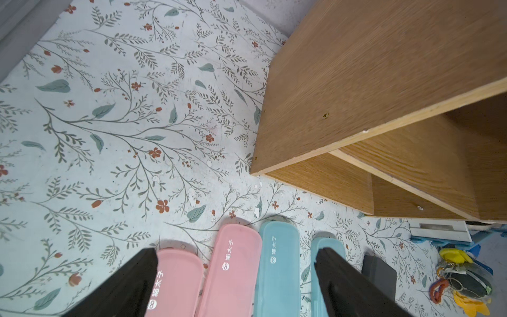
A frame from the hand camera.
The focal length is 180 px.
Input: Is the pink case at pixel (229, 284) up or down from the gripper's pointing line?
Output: To aim directly at the pink case at pixel (229, 284), the end effector must shift, in its own frame, down.
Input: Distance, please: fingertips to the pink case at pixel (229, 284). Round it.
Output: The fingertips are 0.19 m from the pink case at pixel (229, 284).
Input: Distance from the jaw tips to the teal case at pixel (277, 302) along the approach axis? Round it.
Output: It's 0.08 m.
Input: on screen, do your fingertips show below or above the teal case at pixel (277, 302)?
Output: In the image, the fingertips are above the teal case at pixel (277, 302).
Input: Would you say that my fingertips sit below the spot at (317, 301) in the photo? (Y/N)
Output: N.
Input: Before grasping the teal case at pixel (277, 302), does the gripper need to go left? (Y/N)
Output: N
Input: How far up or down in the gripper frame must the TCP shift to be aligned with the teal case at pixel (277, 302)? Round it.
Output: That's 0.22 m down, gripper frame.
